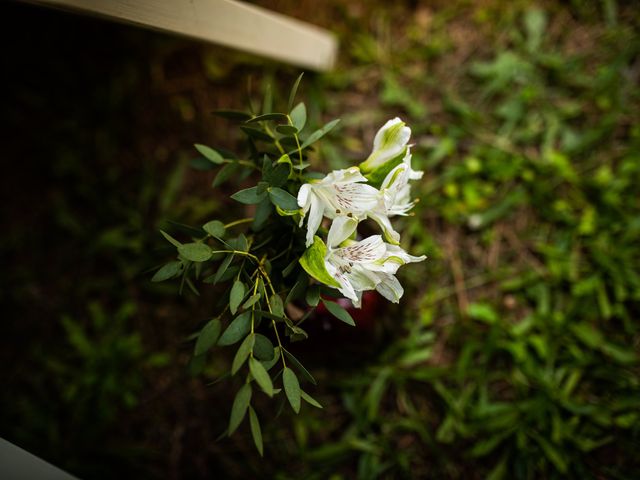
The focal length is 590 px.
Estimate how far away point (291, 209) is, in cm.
40.9
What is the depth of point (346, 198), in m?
0.40
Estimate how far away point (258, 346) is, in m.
0.42
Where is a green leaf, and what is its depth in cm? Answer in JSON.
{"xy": [239, 407], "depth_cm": 42.1}
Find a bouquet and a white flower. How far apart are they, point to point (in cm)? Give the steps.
Bouquet: at (293, 246), depth ≈ 45.8 cm
White flower: at (364, 262), depth ≈ 40.0 cm
Offset across the image ≈ 5.1 cm
Depth offset = 45.8 - 40.0 = 5.8 cm
Distance = sqrt(offset across the image^2 + depth offset^2) = sqrt(5.1^2 + 5.8^2) = 7.7 cm
